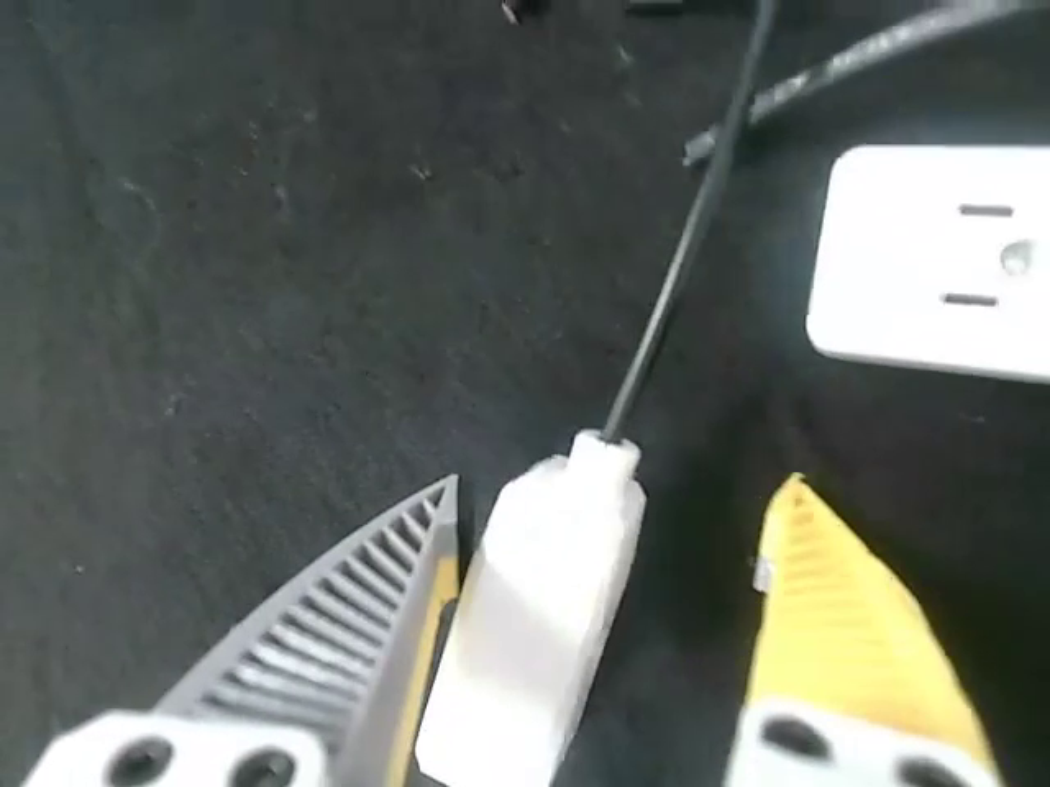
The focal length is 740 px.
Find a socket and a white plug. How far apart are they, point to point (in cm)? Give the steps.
Socket: pixel (935, 263), depth ~ 10.1 cm
White plug: pixel (540, 607), depth ~ 10.8 cm
Offset across the image ~ 7.2 cm
Depth offset = 10.8 - 10.1 = 0.7 cm
Straight-line distance = sqrt(offset across the image**2 + depth offset**2) = sqrt(7.2**2 + 0.7**2) = 7.2 cm
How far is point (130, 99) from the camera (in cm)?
18.0
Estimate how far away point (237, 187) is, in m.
0.165
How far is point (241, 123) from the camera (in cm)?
16.7
